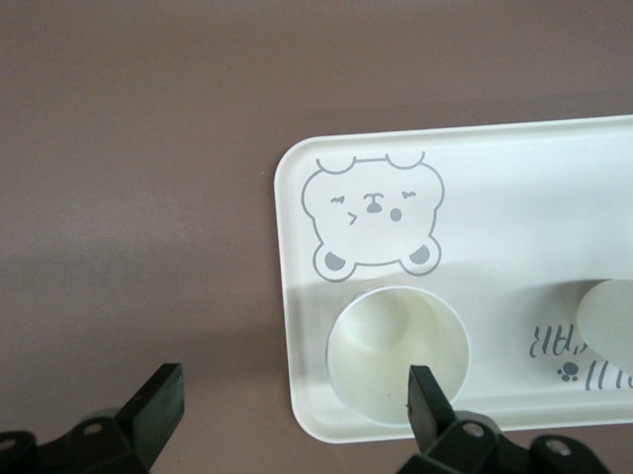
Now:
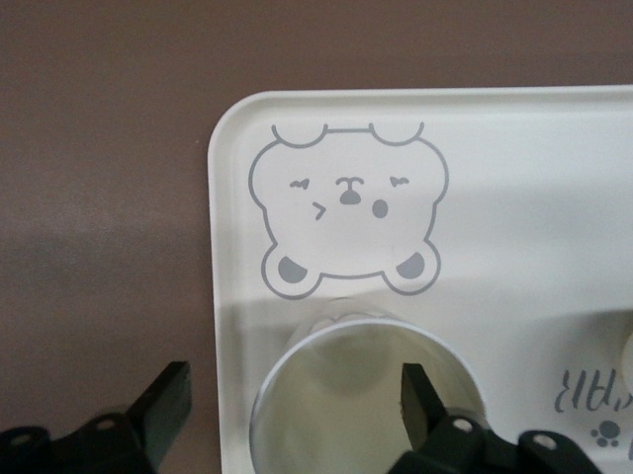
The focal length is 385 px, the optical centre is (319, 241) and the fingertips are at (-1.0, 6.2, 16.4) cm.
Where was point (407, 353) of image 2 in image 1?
[421, 316]
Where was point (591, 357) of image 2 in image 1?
[555, 316]
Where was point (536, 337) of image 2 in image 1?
[514, 302]
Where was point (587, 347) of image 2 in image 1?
[551, 308]
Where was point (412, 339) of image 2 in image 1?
[423, 306]
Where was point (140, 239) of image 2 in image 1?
[225, 243]
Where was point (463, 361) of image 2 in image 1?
[460, 322]
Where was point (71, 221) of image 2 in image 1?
[176, 233]
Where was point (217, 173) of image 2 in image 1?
[281, 195]
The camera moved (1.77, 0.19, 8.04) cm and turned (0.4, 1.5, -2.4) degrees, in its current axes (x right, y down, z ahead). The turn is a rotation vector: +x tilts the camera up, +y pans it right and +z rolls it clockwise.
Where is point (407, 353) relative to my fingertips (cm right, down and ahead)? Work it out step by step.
Same point in image 1: (421, 316)
Lens distortion: small
Without the rotation = (421, 316) rotated by (-0.4, -1.5, 2.4) degrees = (407, 322)
Shift in y = 322 − 353 = -31 px
Pixels from centre = 322 − 241 = 81 px
Depth = (focal length × move down − pixels from centre × move ahead) / shift = (385 × 0.19 − 81 × 8.04) / (-31) = (73.15 − 651.24) / (-31) = -578.09 / (-31) = 18.6 cm
Right of the camera = (x − centre x) × depth / focal length = (407 − 319) × 18.6 / 385 = 4.3 cm
Down from the camera = (y − centre y) × depth / focal length = (353 − 241) × 18.6 / 385 = 5.4 cm
Offset = (right, down, depth) − fingertips = (4.3, 5.4, 18.6) − (-1.0, 6.2, 16.4) = (5.3, -0.8, 2.2) cm
Is that point where the fingertips would close? no
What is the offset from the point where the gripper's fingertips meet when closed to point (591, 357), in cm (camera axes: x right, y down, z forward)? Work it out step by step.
Same point in image 1: (555, 316)
Lens distortion: small
Without the rotation = (555, 316) rotated by (-0.4, -1.5, 2.4) degrees = (538, 327)
Shift in x = 538 − 591 = -53 px
Pixels from centre = 538 − 319 = 219 px
Depth = (focal length × move right − pixels from centre × move ahead) / shift = (385 × 1.77 − 219 × 8.04) / (-53) = (681.45 − 1760.76) / (-53) = -1079.31 / (-53) = 20.4 cm
Right of the camera ≈ 14.6 cm
Down from the camera ≈ 6.3 cm
Offset = (right, down, depth) − fingertips = (14.6, 6.3, 20.4) − (-1.0, 6.2, 16.4) = (15.6, 0.1, 4.0) cm
Is that point where the fingertips would close? no
